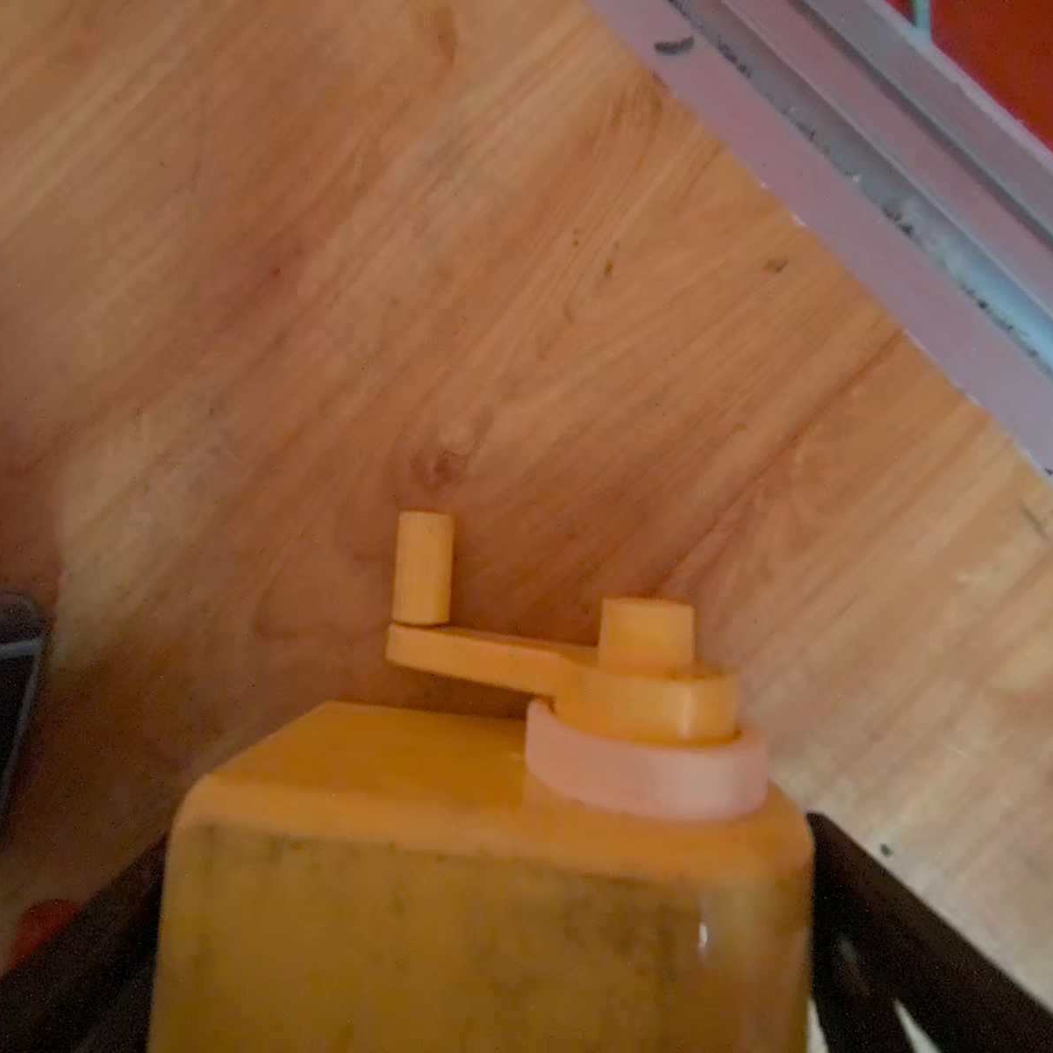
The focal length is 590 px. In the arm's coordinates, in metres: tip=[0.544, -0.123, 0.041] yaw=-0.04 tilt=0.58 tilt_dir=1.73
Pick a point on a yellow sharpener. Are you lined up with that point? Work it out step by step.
Yellow sharpener: pixel (481, 911)
Going straight down, the gripper lands at: (509, 853)
Offset right in the picture ~ 0.002 m
Offset up in the picture ~ 0.007 m, after correcting for the viewing angle (in raw pixels, the point is below the landing spot)
Picture right, in the arm's axes = (cos(yaw), sin(yaw)) = (cos(-0.04), sin(-0.04)) = (0.999, -0.040)
Picture up, in the arm's axes = (-sin(yaw), cos(yaw)) = (0.040, 0.999)
Move = offset right * picture right + offset up * picture up = 0.002 * (0.999, -0.040) + 0.007 * (0.040, 0.999) = (0.002, 0.007) m
Target = tip + move = (0.544, -0.123) + (0.002, 0.007) = (0.546, -0.116) m
Length of the move = sqrt(0.002**2 + 0.007**2) = 0.007 m
Lined up (within 0.02 m)? 0.007 < 0.02, so yes
